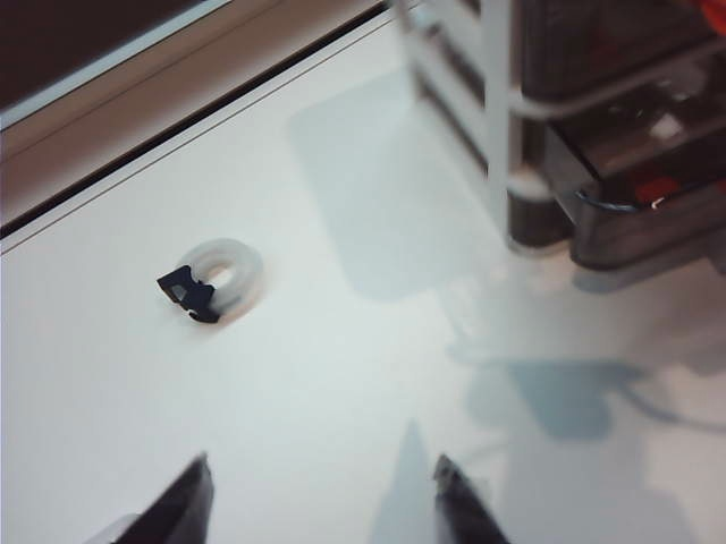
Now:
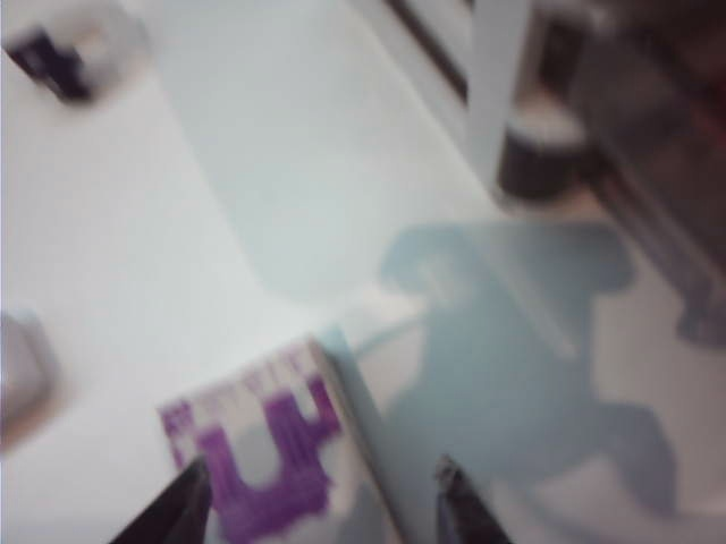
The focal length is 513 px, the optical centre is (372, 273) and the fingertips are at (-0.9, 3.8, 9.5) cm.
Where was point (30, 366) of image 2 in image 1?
out of view
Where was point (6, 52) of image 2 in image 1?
[158, 285]
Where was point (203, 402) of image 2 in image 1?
out of view
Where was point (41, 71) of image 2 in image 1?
[183, 299]
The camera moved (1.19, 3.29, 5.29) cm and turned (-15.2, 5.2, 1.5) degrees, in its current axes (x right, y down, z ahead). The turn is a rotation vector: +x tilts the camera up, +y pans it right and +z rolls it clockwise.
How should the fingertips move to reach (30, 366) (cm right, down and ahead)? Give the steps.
In image 1: out of view, so can't triangulate
Depth by eye ≈ 18.6 cm
Right of the camera = (x - centre x) × depth / focal length = (30 - 372) × 18.6 / 513 = -12.4 cm
Down from the camera = (y - centre y) × depth / focal length = (366 - 273) × 18.6 / 513 = 3.4 cm
Offset = (right, down, depth) - fingertips = (-12.4, 3.4, 18.6) - (-0.9, 3.8, 9.5) = (-11.5, -0.4, 9.1) cm
Would closing now pinch that exact spot? no
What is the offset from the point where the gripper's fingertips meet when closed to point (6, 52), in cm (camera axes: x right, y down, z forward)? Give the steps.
In image 1: (158, 285)
Lens distortion: small
With the camera's turn undone = (158, 285) rotated by (15.2, -5.2, -1.5) degrees = (92, 151)
Disparity in y = 151 - 52 = 99 px
Pixels from centre = 151 - 273 = -122 px
Depth = (focal length × move down - pixels from centre × move ahead) / disparity = (513 × 3.29 - (-122) × 5.29) / 99 = (1687.77 - (-645.38)) / 99 = 2333.15 / 99 = 23.6 cm
Right of the camera = (x - centre x) × depth / focal length = (6 - 372) × 23.6 / 513 = -16.8 cm
Down from the camera = (y - centre y) × depth / focal length = (52 - 273) × 23.6 / 513 = -10.2 cm
Offset = (right, down, depth) - fingertips = (-16.8, -10.2, 23.6) - (-0.9, 3.8, 9.5) = (-15.9, -14.0, 14.1) cm
Would closing now pinch that exact spot? no
